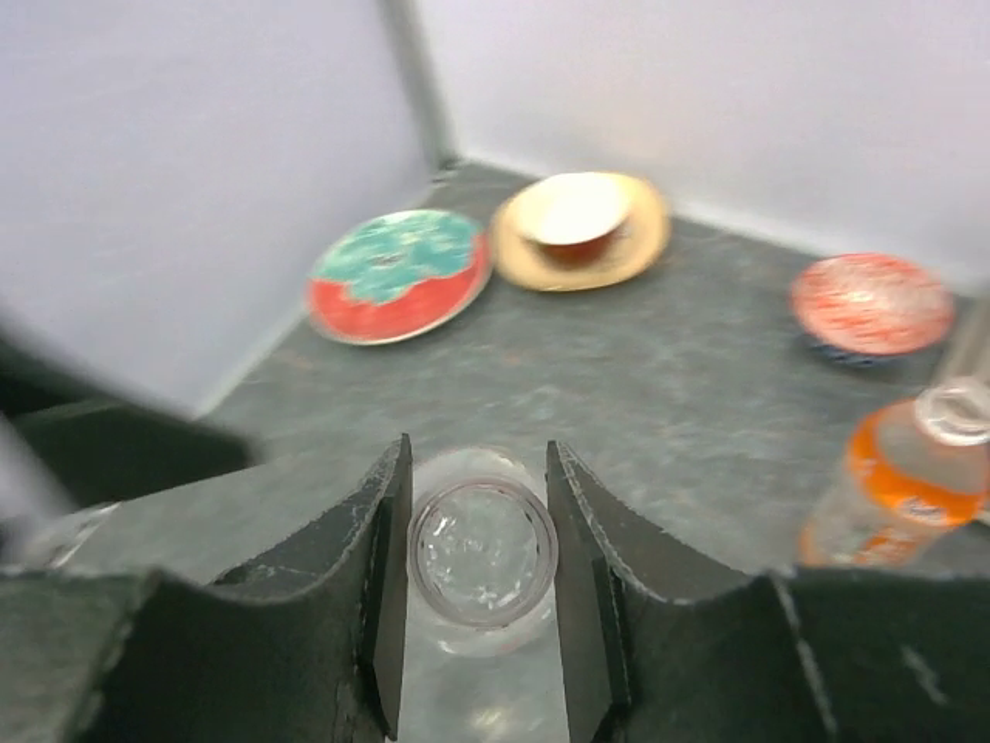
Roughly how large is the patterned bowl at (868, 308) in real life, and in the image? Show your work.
True size: about 12.4 cm
Opposite edges: (801, 324), (945, 288)
Size in pixels = sqrt((945 - 801)^2 + (324 - 288)^2) = 148 px
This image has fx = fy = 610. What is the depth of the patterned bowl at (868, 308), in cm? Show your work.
Depth = focal length * true size / size in pixels = 610 * 12.4 / 148 = 51.1 cm
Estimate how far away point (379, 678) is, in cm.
8.9
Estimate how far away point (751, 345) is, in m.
0.57
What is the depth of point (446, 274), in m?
0.70
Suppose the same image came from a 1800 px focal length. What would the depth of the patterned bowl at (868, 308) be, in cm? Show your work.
Depth = focal length * true size / size in pixels = 1800 * 12.4 / 148 = 150.8 cm
